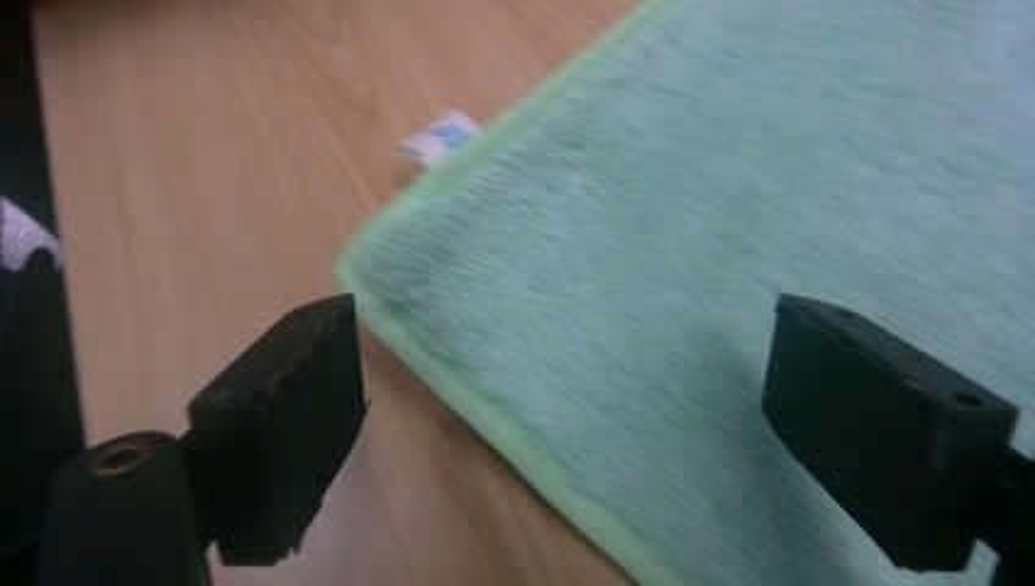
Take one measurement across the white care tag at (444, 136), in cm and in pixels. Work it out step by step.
Actual size ≈ 2.1 cm
Endpoints: (412, 159), (470, 118)
Size in the image = √((470 − 412)² + (159 − 118)²) = 71 px
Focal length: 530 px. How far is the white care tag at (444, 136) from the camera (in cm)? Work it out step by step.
Depth = focal length × actual size ÷ size in the image = 530 × 2.1 ÷ 71 = 15.7 cm
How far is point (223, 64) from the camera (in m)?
0.185
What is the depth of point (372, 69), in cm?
17.4
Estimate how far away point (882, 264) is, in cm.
10.7
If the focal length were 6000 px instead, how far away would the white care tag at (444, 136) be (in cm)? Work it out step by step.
Depth = focal length × actual size ÷ size in the image = 6000 × 2.1 ÷ 71 = 177.5 cm
